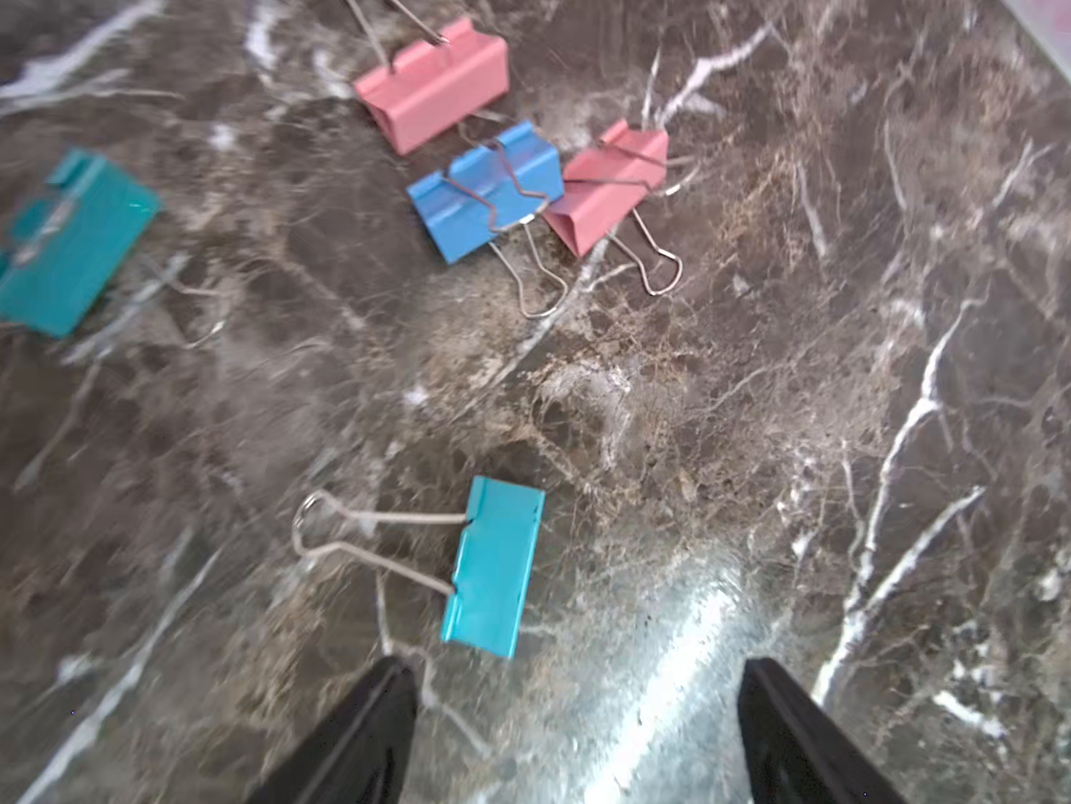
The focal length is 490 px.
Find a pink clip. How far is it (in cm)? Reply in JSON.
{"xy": [445, 81], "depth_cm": 17.5}
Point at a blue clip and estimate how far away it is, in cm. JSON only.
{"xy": [35, 280], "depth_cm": 14.1}
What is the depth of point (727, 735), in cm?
19.1
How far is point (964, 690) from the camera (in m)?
0.218
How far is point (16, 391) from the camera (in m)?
0.151
